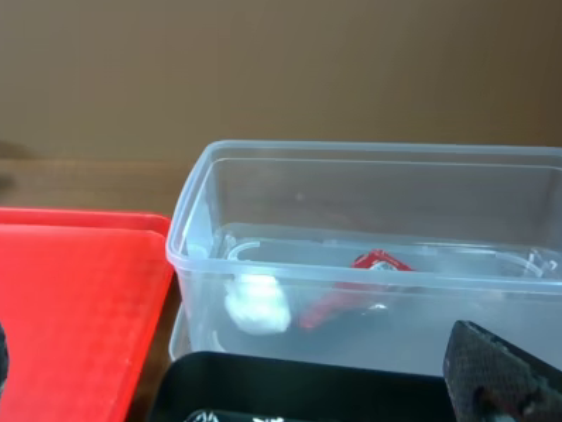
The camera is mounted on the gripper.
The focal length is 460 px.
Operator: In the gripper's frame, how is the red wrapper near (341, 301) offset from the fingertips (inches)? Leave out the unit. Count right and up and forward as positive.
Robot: [2.5, -4.1, 5.3]
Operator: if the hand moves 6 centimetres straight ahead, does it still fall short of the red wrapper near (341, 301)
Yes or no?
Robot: Yes.
